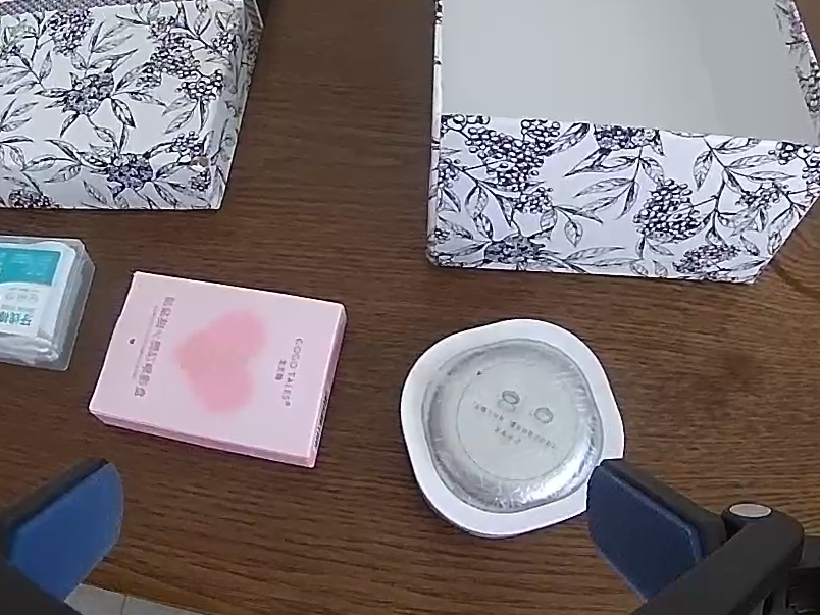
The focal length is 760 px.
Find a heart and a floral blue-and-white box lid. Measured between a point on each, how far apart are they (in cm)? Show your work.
Heart: pixel (215, 358), depth ≈ 29.5 cm
Floral blue-and-white box lid: pixel (108, 72), depth ≈ 34.7 cm
Gap across the image ≈ 14.6 cm
Depth gap = 34.7 - 29.5 = 5.2 cm
Total distance = √(gap across the image² + depth gap²) = √(14.6² + 5.2²) = 15.5 cm
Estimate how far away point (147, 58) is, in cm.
34.9
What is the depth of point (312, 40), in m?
0.397
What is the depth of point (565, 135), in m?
0.239
